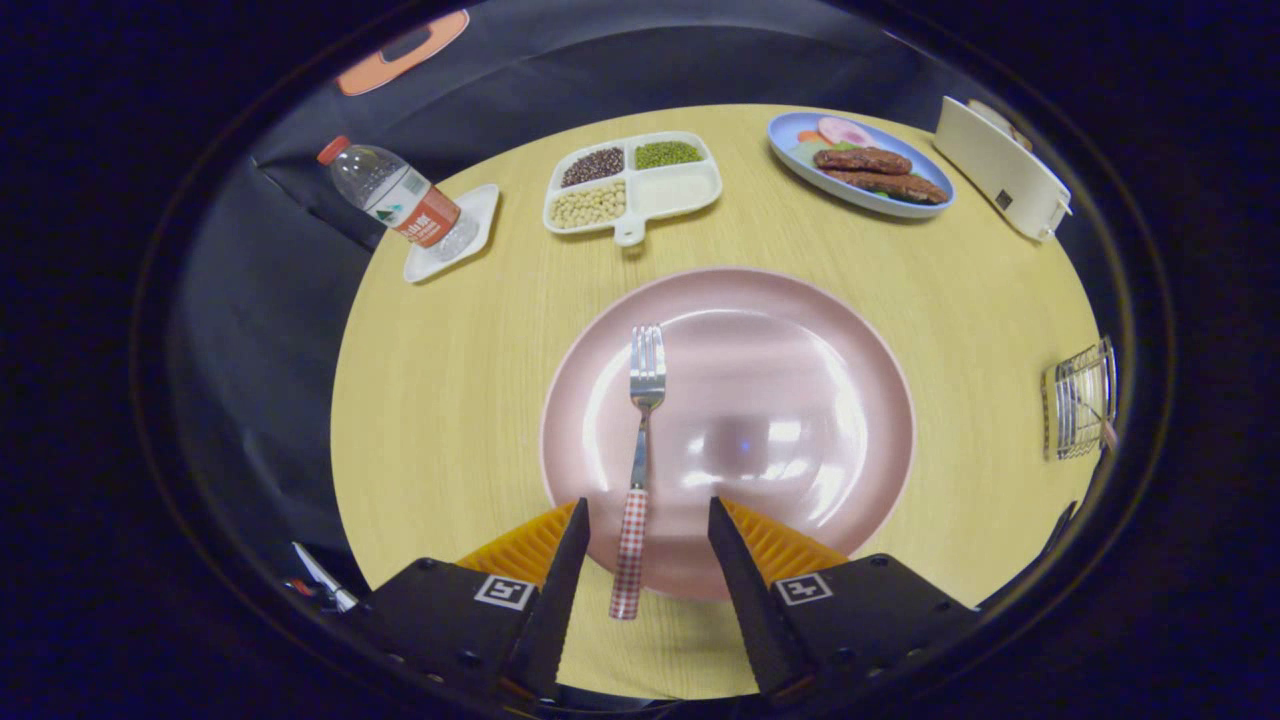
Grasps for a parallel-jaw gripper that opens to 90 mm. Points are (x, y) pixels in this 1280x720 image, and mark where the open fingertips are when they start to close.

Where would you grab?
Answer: [[615, 486], [670, 487]]

